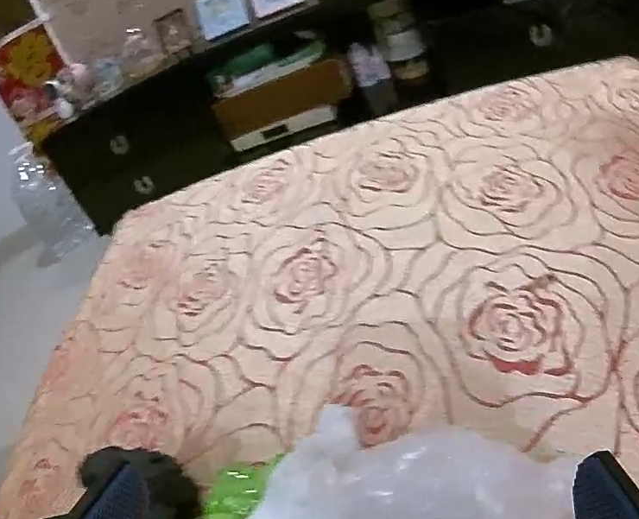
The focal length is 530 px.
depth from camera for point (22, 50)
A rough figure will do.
64 inches
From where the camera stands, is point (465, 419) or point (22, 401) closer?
Point (465, 419)
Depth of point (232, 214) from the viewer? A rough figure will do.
21 inches
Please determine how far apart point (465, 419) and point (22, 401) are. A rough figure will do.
52 inches
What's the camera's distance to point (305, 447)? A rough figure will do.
9 inches
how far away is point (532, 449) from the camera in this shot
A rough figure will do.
9 inches
